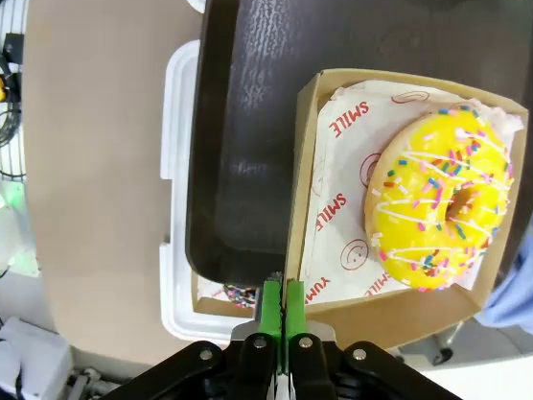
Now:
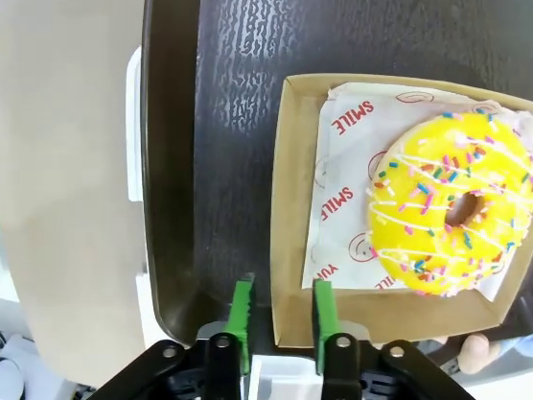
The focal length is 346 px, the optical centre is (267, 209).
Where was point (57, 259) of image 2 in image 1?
[84, 230]
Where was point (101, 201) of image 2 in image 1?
[132, 178]
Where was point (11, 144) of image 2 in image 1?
[50, 124]
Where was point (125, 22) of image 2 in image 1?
[164, 25]
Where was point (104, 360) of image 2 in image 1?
[119, 327]
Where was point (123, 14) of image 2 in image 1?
[162, 18]
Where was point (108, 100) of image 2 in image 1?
[146, 90]
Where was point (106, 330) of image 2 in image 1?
[124, 297]
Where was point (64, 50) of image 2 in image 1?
[107, 44]
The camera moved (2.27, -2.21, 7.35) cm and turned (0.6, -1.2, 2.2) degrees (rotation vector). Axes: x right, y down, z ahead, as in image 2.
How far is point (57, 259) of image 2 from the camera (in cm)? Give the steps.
Same point in image 1: (84, 230)
Lens distortion: too large to triangulate
Depth by eye ≈ 42.4 cm
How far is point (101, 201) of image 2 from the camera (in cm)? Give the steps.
Same point in image 1: (132, 178)
Lens distortion: too large to triangulate
Depth by eye ≈ 39.2 cm
